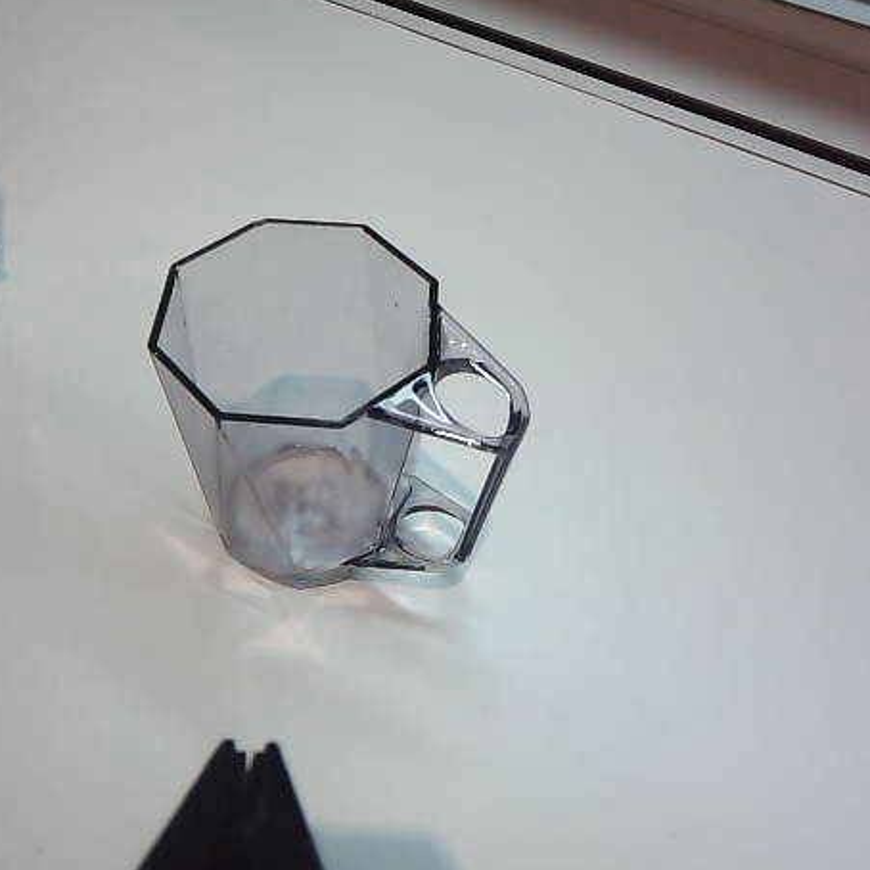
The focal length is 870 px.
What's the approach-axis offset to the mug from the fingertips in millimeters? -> 200mm.
